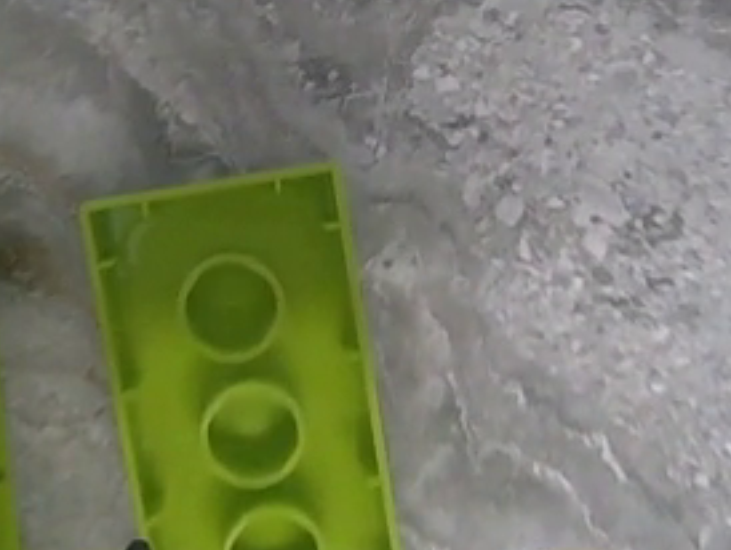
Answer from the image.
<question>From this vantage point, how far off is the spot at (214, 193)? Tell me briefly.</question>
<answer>Looks like 12.7 cm.</answer>
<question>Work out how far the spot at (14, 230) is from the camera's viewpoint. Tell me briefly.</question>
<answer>Approximately 13.5 cm.</answer>
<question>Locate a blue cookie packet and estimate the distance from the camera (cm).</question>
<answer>I don't see any blue cookie packet in this image.</answer>
